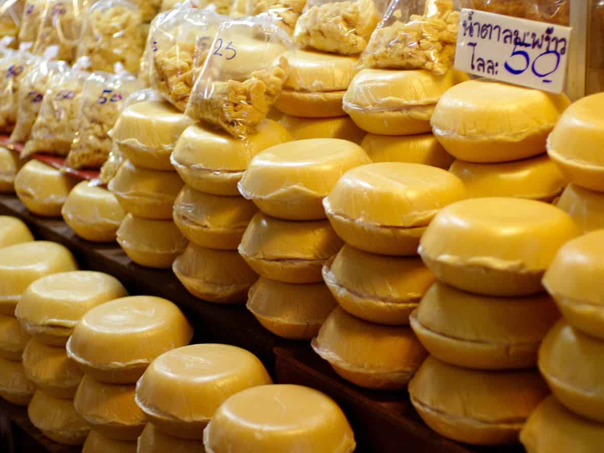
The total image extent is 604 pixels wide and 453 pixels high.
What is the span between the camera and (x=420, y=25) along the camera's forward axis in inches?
66.7

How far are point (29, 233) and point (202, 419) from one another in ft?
4.86

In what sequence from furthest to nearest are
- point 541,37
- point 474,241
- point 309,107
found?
point 309,107 → point 541,37 → point 474,241

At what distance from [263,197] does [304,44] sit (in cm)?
54

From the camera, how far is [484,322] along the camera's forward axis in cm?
124

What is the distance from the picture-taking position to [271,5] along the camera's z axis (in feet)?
7.18

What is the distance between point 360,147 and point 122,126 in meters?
0.75

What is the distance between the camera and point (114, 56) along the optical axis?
2882mm

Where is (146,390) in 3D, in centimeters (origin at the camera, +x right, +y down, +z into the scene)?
(-34, 36, 165)

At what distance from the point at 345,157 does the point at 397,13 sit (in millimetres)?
394

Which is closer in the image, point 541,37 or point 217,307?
point 541,37

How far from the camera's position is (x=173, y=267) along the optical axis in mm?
2077

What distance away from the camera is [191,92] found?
1.96 m

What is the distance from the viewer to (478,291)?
1.25m

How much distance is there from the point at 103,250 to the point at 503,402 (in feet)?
5.09

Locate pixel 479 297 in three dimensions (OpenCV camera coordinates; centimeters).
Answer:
(30, 12, 126)

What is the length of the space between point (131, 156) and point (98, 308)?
17.5 inches

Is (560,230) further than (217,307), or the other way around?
(217,307)

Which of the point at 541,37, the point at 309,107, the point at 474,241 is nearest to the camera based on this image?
the point at 474,241

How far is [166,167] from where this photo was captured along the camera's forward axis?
2145 millimetres

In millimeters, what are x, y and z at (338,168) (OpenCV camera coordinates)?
(79, -125, 1621)

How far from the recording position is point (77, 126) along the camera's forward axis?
8.89ft
